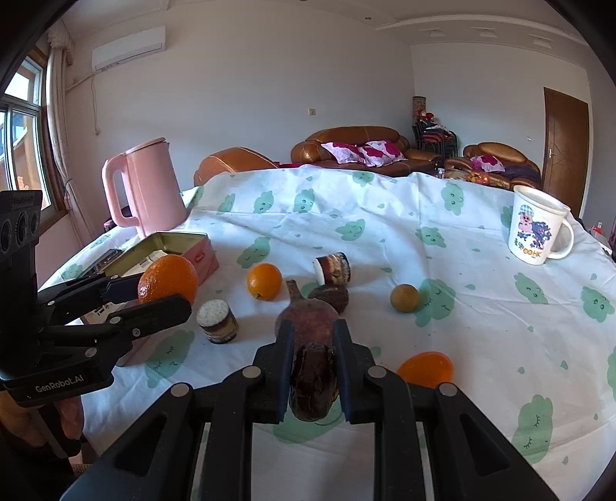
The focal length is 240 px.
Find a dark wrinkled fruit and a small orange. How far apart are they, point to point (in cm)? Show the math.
Dark wrinkled fruit: pixel (313, 385), depth ≈ 9.3 cm
Small orange: pixel (265, 281), depth ≈ 23.1 cm
Gap across the image ≈ 5.8 cm
Depth gap = 23.1 - 9.3 = 13.8 cm
Distance = sqrt(gap across the image^2 + depth gap^2) = sqrt(5.8^2 + 13.8^2) = 15.0 cm
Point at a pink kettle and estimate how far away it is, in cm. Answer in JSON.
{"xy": [146, 185], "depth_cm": 40.3}
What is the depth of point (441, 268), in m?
0.25
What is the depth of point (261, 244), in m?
0.34
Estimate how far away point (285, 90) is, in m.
2.25
